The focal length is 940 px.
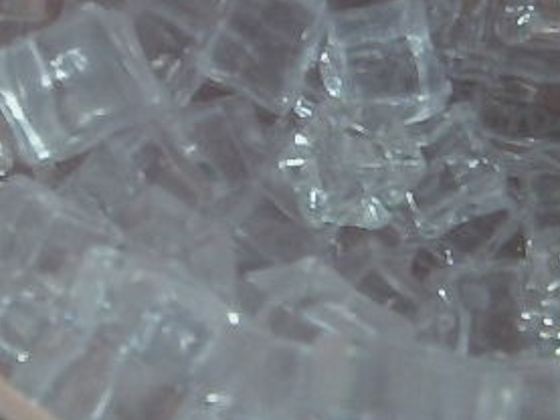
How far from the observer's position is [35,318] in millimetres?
137

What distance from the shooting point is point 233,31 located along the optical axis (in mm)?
202

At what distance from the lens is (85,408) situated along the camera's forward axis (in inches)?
4.55

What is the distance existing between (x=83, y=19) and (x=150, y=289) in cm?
6.3

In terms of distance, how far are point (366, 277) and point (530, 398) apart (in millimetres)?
57

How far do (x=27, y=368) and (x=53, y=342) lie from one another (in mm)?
13

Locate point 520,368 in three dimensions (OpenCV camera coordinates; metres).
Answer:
(0.035, 0.023, 0.143)

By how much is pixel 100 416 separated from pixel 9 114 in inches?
2.85

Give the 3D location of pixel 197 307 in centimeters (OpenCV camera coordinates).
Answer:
(-1.3, 1.5, 14.4)

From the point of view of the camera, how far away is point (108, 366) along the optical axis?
0.422 feet

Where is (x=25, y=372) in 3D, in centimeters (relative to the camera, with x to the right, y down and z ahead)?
(-3.3, 2.1, 11.9)

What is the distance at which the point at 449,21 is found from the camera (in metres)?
0.216

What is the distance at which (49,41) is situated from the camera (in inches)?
6.88

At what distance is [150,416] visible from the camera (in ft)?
0.403

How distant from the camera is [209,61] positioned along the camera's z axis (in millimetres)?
200

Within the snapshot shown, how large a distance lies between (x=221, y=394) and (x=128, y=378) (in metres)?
0.014

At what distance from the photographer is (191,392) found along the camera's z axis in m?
0.132
